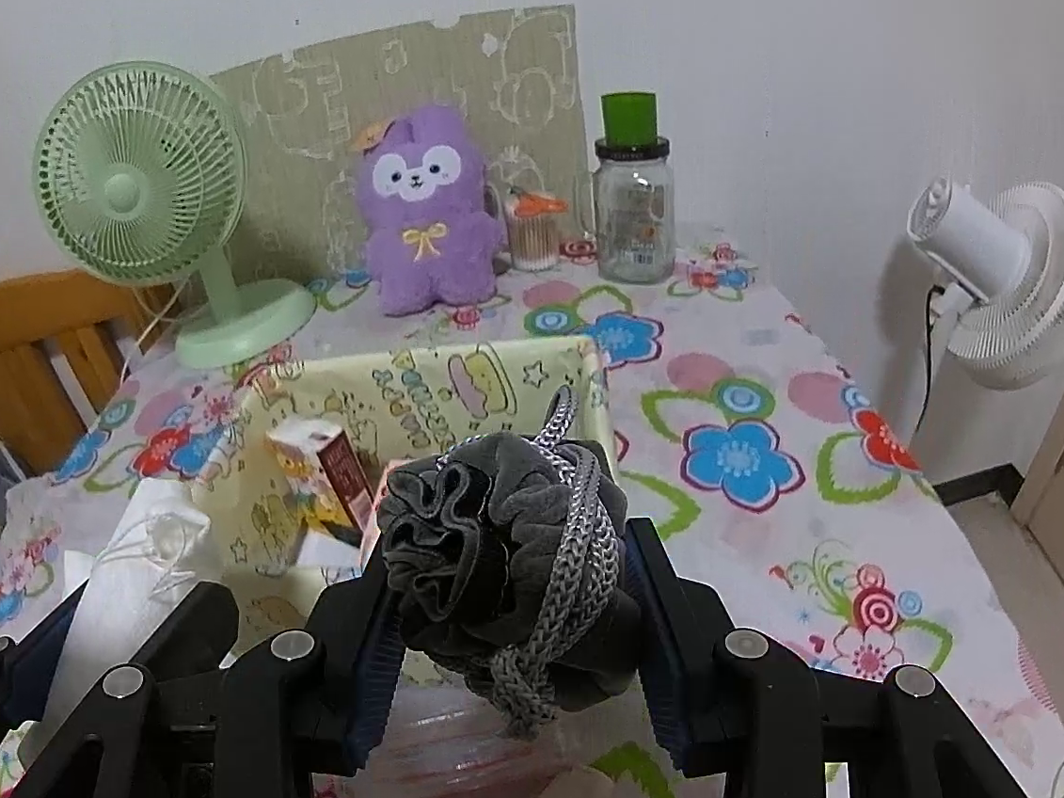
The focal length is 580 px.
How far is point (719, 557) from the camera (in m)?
0.29
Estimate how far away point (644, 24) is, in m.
0.54
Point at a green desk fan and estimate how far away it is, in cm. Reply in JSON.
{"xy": [143, 149], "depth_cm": 37.6}
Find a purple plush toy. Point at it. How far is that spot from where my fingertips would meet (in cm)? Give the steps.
Where the fingertips would meet: at (522, 548), depth ≈ 12.9 cm
Purple plush toy: at (420, 191), depth ≈ 54.0 cm
Ahead = object depth - fingertip depth = 54.0 - 12.9 = 41.1 cm
Right of the fingertips ≈ -9.6 cm
Down from the fingertips ≈ -22.9 cm
Straight-line distance = √(ahead² + right² + down²) = √(41.1² + (-9.6)² + (-22.9)²) = 48.0 cm
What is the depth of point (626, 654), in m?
0.09
